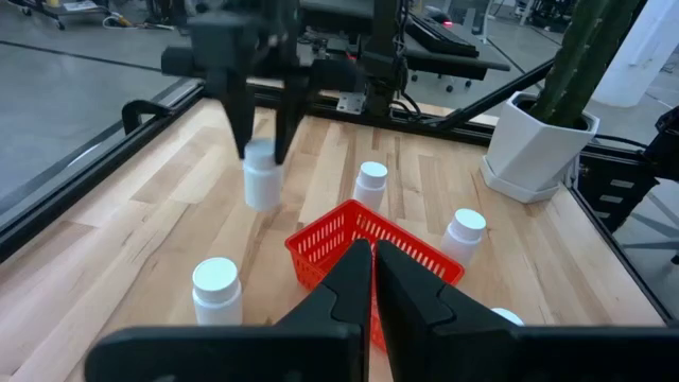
which way does the cap near x=215, y=272 need to move to get to the basket near x=319, y=243? left or right? Return JSON.
Answer: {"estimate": "right"}
To reach the bottle near x=218, y=293, does the white pot near x=534, y=148 need to go left or right, judging by the image? Return JSON.
Answer: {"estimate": "left"}
Does the white pot near x=534, y=148 have to move farther from or closer to the camera to get to the cap near x=215, y=272? Return JSON.
Answer: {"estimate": "closer"}
Is the cap near x=215, y=272 too wide to be grasped by fingers that can open only to 0.06 meters? Return JSON.
Answer: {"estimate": false}
